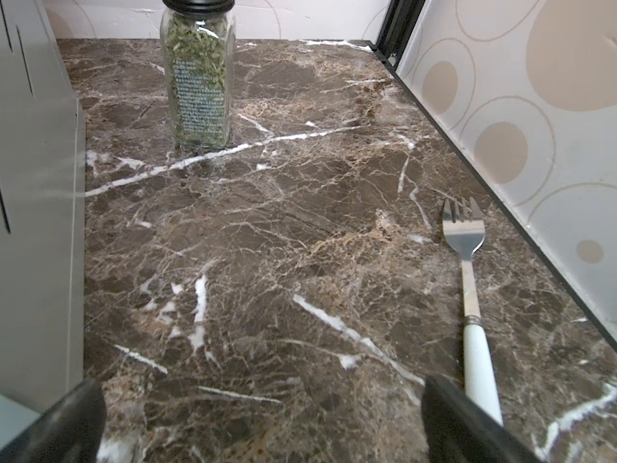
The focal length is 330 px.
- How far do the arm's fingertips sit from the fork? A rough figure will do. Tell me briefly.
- 18 centimetres in a straight line.
